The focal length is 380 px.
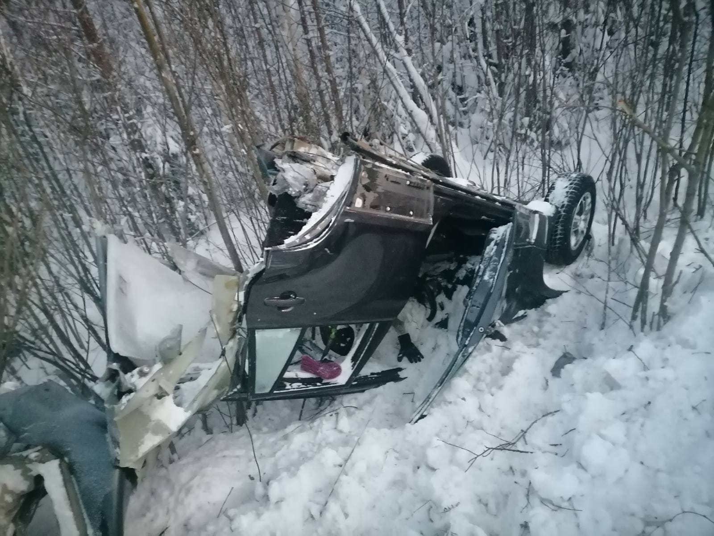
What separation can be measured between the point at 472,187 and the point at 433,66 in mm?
2815

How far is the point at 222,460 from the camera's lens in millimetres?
2637

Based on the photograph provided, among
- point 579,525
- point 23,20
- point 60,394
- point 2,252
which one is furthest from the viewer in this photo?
point 23,20

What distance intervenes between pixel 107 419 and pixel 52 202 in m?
2.29

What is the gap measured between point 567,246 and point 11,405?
150 inches

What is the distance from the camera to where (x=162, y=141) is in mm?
6488

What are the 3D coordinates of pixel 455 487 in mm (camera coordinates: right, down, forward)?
(534, 1182, 2072)

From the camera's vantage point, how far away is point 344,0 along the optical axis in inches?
238

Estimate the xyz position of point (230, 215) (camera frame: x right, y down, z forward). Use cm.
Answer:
(-191, -79, 580)

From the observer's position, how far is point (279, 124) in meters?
5.08

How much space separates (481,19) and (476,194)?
581 centimetres

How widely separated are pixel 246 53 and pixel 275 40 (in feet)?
1.38

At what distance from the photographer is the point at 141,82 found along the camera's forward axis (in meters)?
5.72

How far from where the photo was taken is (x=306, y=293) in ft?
6.87

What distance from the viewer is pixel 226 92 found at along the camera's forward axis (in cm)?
407

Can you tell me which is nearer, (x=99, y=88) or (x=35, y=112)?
(x=35, y=112)

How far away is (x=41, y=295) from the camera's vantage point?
9.52ft

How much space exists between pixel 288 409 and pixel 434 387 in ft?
3.95

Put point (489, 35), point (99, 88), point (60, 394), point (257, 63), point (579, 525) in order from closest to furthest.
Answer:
1. point (579, 525)
2. point (60, 394)
3. point (99, 88)
4. point (257, 63)
5. point (489, 35)

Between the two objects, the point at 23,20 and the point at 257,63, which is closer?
the point at 23,20

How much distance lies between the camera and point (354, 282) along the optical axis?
221 cm

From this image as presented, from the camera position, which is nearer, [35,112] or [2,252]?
[2,252]

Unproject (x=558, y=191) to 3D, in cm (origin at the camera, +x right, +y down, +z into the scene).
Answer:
(169, -64, 321)
